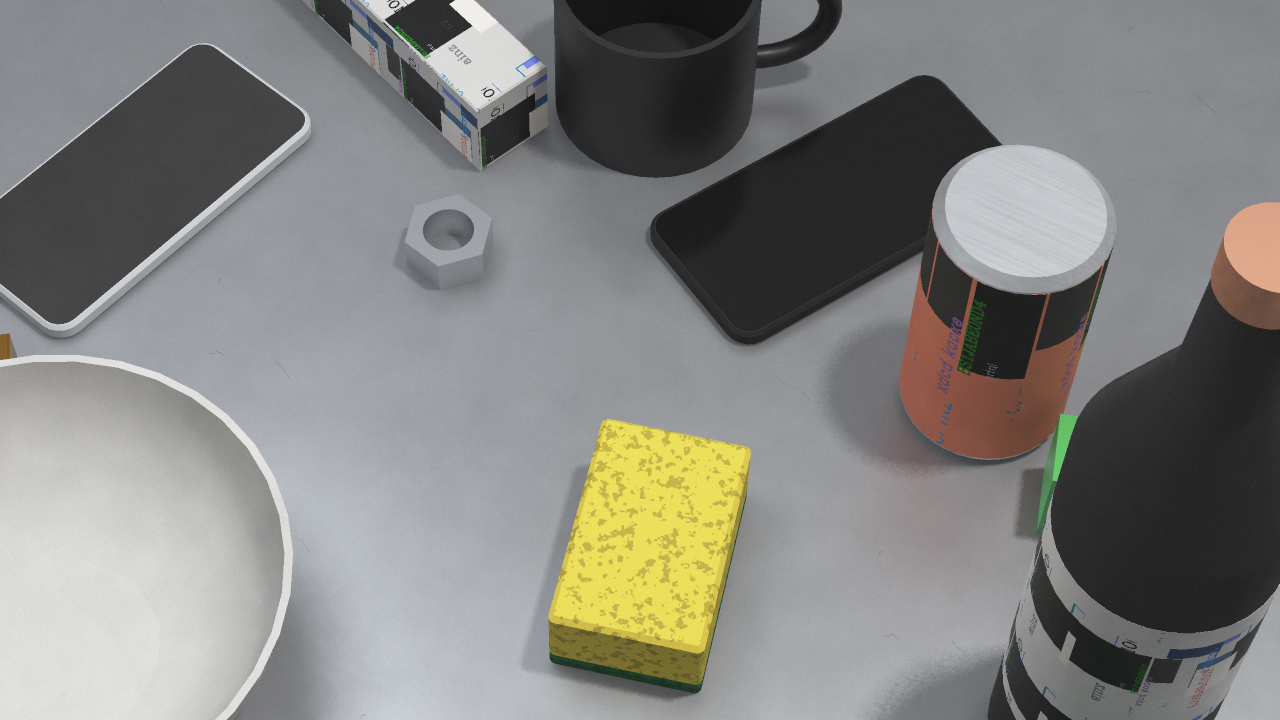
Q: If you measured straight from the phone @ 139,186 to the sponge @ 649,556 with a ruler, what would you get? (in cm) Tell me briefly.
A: It's about 28cm.
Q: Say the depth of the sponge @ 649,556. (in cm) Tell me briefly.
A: Roughly 92cm.
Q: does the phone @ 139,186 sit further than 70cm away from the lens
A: yes
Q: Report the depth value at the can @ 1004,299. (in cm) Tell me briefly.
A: Estimated at 89cm.
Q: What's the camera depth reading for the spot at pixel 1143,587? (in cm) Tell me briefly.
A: Approximately 76cm.
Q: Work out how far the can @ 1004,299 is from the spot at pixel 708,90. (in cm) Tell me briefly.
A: It comes to 18cm.
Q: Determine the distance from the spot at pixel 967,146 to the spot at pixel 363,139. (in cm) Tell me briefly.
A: Close to 25cm.
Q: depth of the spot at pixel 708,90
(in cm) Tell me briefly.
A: It's 102cm away.
